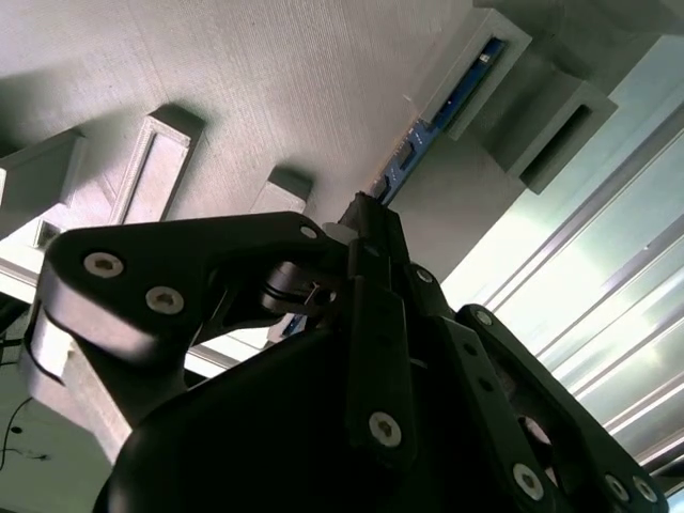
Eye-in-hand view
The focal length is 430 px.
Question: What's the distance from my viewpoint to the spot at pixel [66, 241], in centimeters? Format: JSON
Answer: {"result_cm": 7.5}

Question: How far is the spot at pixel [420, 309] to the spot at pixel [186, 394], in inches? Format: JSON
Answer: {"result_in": 2.6}

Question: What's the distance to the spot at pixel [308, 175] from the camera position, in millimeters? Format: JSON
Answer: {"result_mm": 168}

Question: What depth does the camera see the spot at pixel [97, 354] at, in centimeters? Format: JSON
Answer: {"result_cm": 7.1}

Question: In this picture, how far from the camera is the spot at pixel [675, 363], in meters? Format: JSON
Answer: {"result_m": 0.222}

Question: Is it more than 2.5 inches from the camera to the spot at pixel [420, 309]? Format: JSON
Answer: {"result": true}

